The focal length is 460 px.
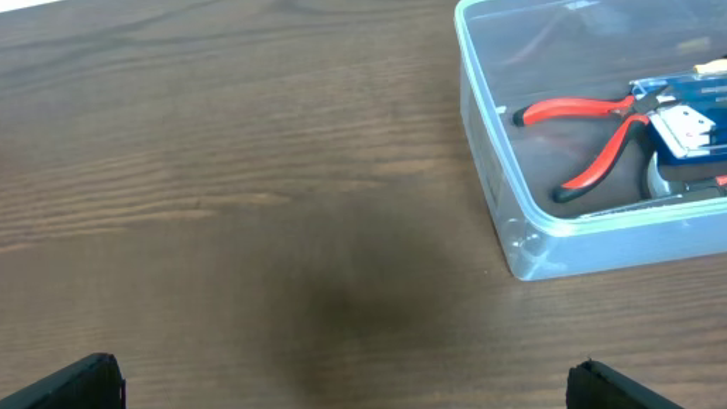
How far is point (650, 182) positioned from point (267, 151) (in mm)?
291

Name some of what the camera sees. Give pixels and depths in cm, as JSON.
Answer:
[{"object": "counter", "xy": [174, 178], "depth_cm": 38.4}]

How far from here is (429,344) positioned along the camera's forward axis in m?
0.292

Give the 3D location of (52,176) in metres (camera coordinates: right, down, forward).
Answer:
(-0.278, -0.025, 0.398)

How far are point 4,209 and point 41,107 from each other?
12.0 centimetres

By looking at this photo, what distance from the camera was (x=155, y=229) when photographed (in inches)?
14.13

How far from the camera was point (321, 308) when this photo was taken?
1.023 ft

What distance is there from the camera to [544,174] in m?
0.350

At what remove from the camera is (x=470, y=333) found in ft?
0.964

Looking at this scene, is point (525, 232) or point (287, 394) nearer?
point (525, 232)

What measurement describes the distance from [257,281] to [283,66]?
0.222 metres

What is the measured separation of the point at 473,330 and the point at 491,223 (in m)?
0.082

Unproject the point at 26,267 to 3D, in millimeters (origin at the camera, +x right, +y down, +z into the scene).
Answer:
(-269, 50, 351)

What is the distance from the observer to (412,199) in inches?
13.83

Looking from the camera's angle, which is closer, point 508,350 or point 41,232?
point 508,350

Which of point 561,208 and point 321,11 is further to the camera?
point 321,11

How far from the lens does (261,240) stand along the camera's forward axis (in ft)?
1.130

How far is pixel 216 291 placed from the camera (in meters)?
0.325
